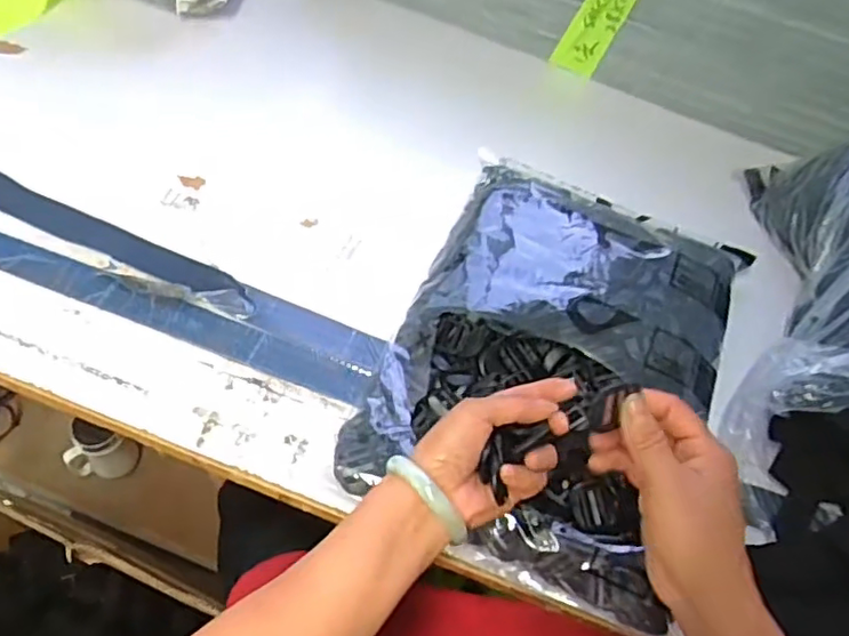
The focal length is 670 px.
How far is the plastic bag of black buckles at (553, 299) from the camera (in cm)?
57.5
